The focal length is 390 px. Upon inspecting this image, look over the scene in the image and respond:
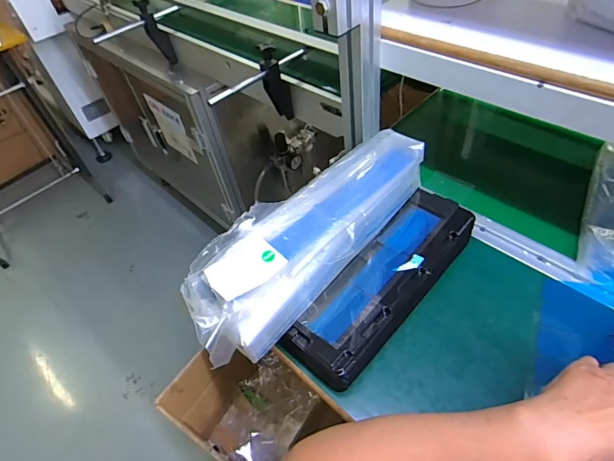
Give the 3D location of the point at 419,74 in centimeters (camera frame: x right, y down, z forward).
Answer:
(14.5, -20.1, 50.6)

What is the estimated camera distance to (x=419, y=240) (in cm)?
49.0

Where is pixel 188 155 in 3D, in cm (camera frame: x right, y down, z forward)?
(-35.3, -22.5, 118.6)

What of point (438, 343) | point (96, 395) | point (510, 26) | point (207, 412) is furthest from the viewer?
point (96, 395)

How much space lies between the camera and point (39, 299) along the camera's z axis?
144.7 centimetres

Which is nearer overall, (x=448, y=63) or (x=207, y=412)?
(x=448, y=63)

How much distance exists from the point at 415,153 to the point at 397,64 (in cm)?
13.1

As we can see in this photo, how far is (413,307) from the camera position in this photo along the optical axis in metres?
0.467

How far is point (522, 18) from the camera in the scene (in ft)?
1.620

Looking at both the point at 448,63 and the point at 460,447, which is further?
the point at 448,63

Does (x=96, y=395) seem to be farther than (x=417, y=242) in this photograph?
Yes

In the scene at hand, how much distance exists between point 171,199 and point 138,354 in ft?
2.371

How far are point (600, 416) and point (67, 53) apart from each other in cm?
194.1

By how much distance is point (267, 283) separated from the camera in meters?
0.404

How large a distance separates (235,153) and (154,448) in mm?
859

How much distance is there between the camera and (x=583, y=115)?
1.271 ft

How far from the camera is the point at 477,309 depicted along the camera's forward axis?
1.558 ft

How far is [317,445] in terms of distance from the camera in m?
0.383

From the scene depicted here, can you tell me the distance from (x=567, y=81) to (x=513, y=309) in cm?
25.5

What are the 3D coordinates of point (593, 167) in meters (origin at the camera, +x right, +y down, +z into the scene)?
(0.430, -0.095, 0.586)

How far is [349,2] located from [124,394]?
3.954ft

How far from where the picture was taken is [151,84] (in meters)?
1.051

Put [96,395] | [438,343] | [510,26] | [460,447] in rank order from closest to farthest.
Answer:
[460,447]
[438,343]
[510,26]
[96,395]
